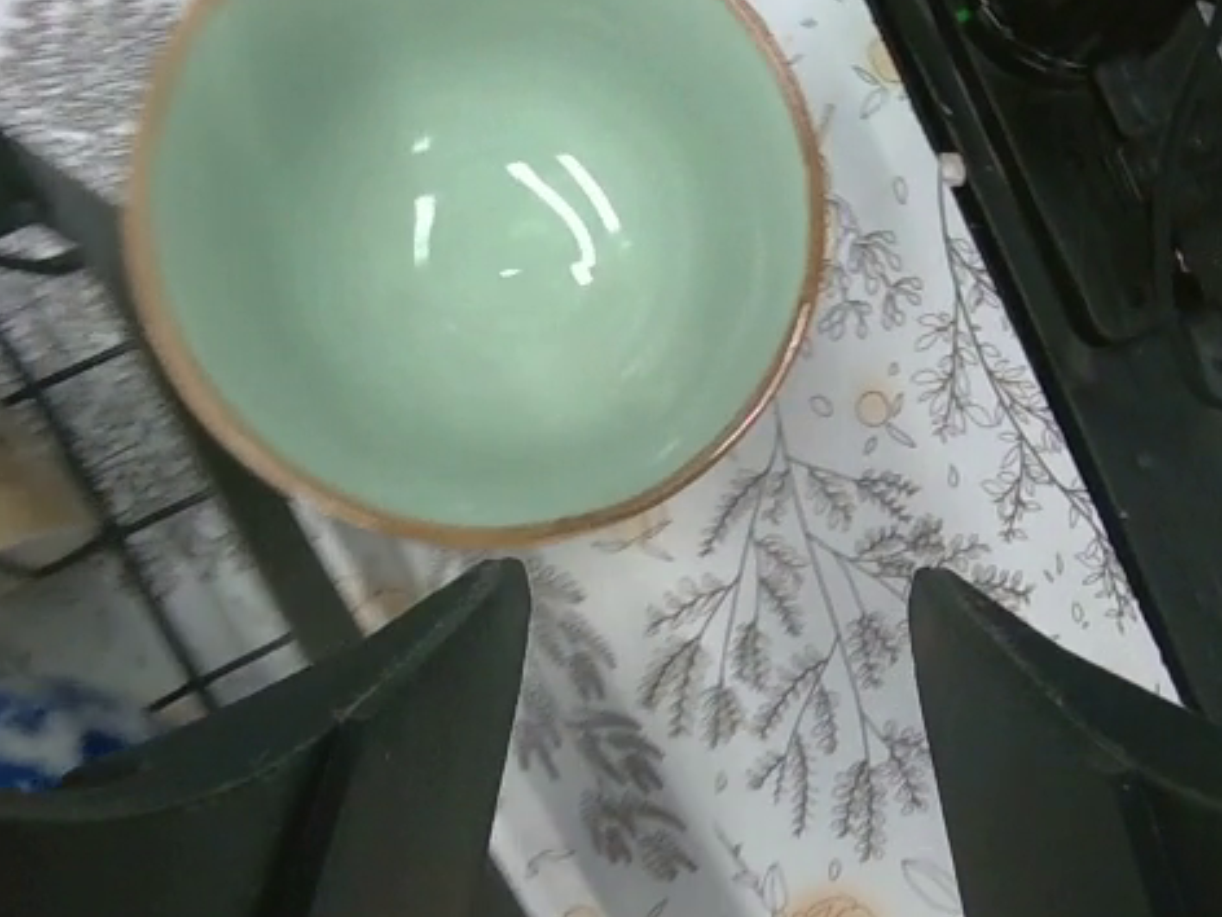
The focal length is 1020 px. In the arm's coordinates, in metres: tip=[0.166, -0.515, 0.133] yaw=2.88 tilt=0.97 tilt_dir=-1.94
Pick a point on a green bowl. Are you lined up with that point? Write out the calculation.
Green bowl: pixel (472, 221)
Going straight down, the gripper lands at: (653, 573)
Offset right in the picture ≈ -0.043 m
Offset up in the picture ≈ 0.077 m
Picture right, in the arm's axes = (cos(yaw), sin(yaw)) = (cos(2.88), sin(2.88)) = (-0.966, 0.259)
Picture up, in the arm's axes = (-sin(yaw), cos(yaw)) = (-0.259, -0.966)
Move = offset right · picture right + offset up · picture up = -0.043 · (-0.966, 0.259) + 0.077 · (-0.259, -0.966) = (0.022, -0.086) m
Target = tip + move = (0.166, -0.515) + (0.022, -0.086) = (0.188, -0.601) m
Distance to move = √(0.022² + (-0.086)²) = 0.089 m
Lined up (within 0.02 m)? 0.089 ≥ 0.02, so no
